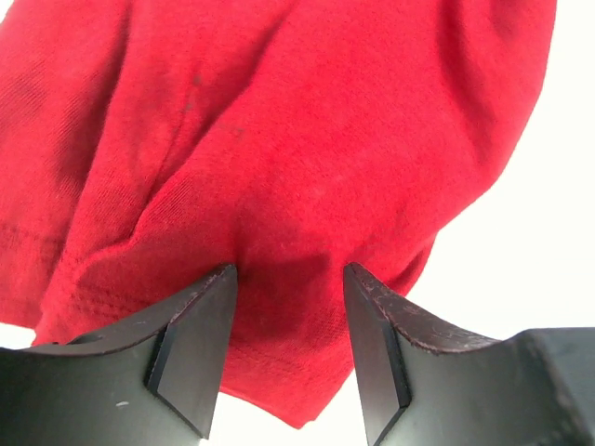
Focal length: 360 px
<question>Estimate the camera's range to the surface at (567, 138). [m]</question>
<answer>~0.175 meters</answer>
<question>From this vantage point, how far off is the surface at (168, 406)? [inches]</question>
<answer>~3.3 inches</answer>
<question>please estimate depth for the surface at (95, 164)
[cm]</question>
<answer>~12.4 centimeters</answer>
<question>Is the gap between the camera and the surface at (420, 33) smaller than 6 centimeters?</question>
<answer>nope</answer>
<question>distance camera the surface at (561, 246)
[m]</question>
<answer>~0.198 meters</answer>
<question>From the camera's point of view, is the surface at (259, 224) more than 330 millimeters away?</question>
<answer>nope</answer>
